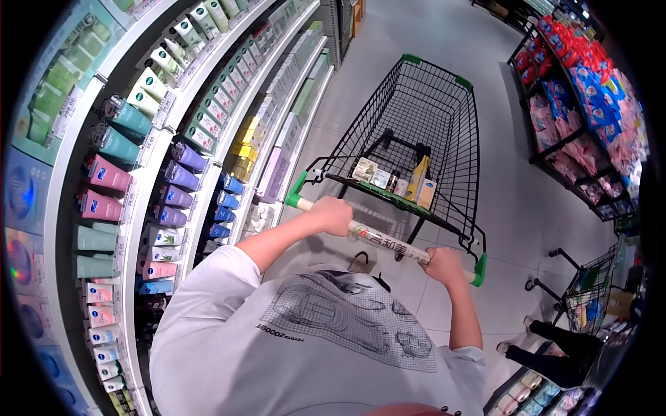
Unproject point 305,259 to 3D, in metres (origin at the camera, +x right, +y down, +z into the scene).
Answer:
(-0.176, 0.332, 1.374)

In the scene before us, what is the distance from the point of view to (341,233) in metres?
0.437

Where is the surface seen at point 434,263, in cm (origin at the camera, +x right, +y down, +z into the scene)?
(22.1, 11.7, 41.4)

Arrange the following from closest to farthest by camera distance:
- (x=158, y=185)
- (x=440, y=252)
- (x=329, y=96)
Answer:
(x=440, y=252) < (x=158, y=185) < (x=329, y=96)

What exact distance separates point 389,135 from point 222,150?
78.9 centimetres

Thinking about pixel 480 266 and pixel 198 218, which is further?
pixel 198 218

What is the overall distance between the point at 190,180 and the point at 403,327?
2.325 feet

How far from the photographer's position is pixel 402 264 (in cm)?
135.4

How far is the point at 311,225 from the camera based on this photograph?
1.304 ft

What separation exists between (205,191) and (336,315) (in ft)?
2.148

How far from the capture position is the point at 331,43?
51.32 inches

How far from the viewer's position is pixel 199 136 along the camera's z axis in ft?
1.861

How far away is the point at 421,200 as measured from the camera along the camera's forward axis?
36.96 inches

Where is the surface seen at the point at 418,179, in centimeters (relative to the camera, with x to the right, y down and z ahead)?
(40.1, -13.9, 93.2)

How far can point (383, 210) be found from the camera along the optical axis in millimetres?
1385

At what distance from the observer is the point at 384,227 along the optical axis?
1391mm

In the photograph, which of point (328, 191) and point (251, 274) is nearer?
point (251, 274)

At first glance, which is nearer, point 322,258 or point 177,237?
point 177,237

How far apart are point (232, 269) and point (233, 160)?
2.615ft

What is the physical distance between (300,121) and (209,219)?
0.879m

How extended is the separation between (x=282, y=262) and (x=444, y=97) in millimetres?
1423

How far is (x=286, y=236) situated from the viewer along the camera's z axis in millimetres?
383

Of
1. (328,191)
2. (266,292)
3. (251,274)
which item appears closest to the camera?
(266,292)
